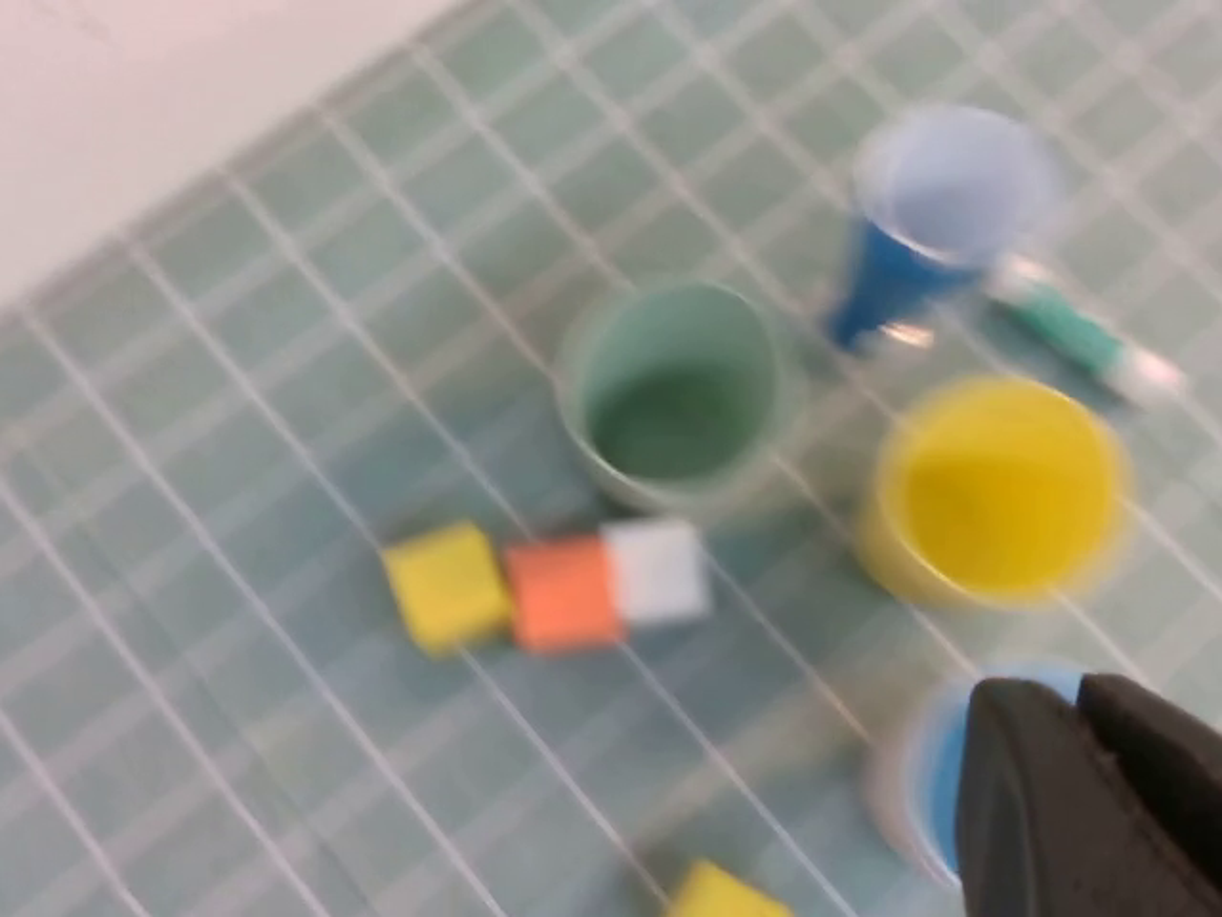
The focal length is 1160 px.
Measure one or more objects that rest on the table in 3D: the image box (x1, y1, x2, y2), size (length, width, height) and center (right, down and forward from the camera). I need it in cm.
1. white and blue cup: [829, 105, 1060, 352], [12.4, 6.0, 12.2], [12.3, -10.2, 44.9] cm
2. yellow cup: [857, 376, 1130, 608], [7.5, 7.3, 9.0], [12.9, 2.2, 42.3] cm
3. green cup: [558, 283, 794, 516], [8.8, 7.9, 8.4], [2.2, -1.9, 43.8] cm

